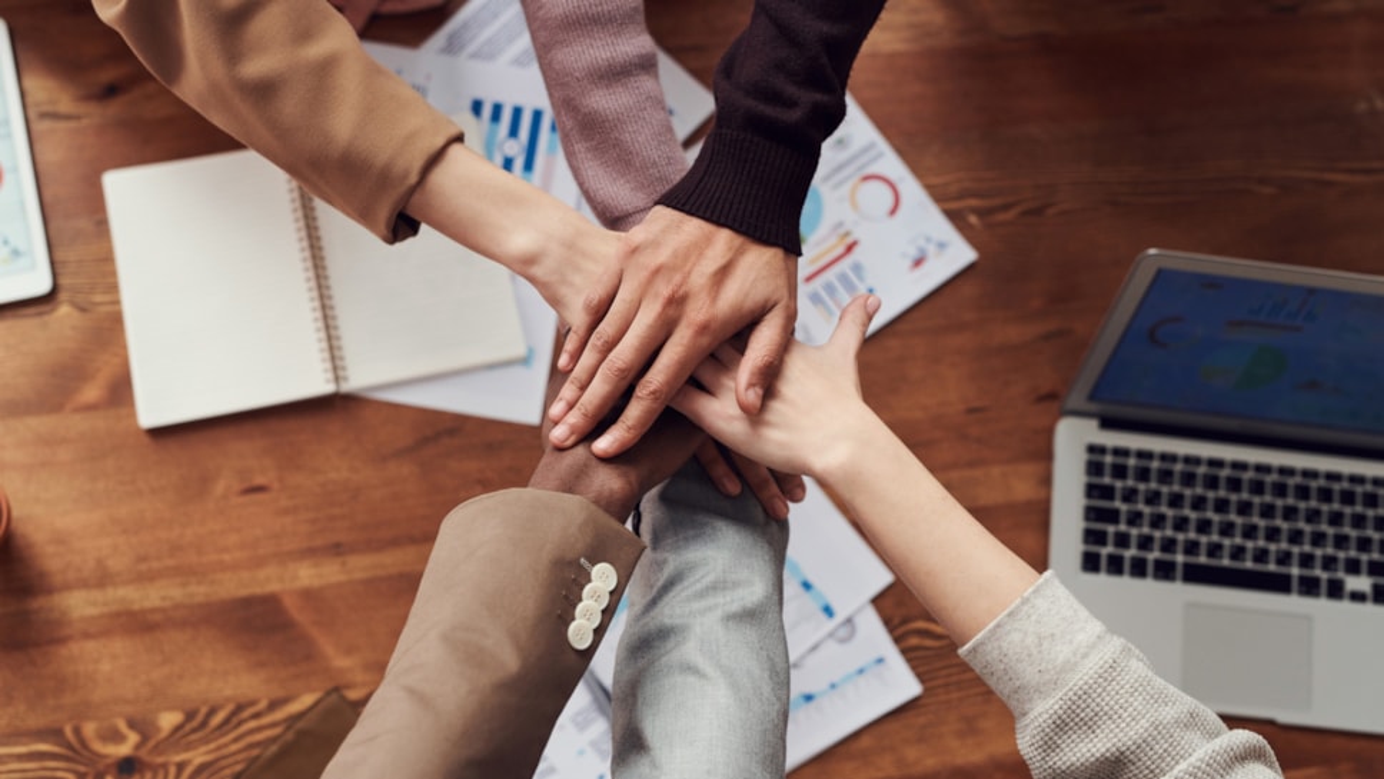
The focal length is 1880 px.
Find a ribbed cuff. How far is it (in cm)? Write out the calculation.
Location: (747, 187)
Endpoints: (684, 176), (802, 202)
Apparent size = sqrt((802 - 684)^2 + (202 - 176)^2) = 121 px
Physical size ≈ 8.3 cm
Distance = focal length * physical size / apparent size = 1880 * 8.3 / 121 = 129.0 cm
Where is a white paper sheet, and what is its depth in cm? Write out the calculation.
Location: (868, 233)
Endpoints: (854, 99), (871, 330)
Apparent size = sqrt((871 - 854)^2 + (330 - 99)^2) = 232 px
Physical size ≈ 18.1 cm
Distance = focal length * physical size / apparent size = 1880 * 18.1 / 232 = 146.7 cm
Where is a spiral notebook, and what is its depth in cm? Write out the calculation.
Location: (285, 293)
Endpoints: (116, 265), (522, 333)
Apparent size = sqrt((522 - 116)^2 + (333 - 265)^2) = 412 px
Physical size ≈ 31.2 cm
Distance = focal length * physical size / apparent size = 1880 * 31.2 / 412 = 142.4 cm
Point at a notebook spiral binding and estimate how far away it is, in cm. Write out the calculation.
Location: (319, 286)
Endpoints: (295, 182), (339, 386)
Apparent size = sqrt((339 - 295)^2 + (386 - 182)^2) = 209 px
Physical size ≈ 15.9 cm
Distance = focal length * physical size / apparent size = 1880 * 15.9 / 209 = 143.0 cm
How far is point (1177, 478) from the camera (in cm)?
139.3
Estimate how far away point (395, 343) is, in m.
1.42
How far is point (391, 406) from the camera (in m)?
1.42
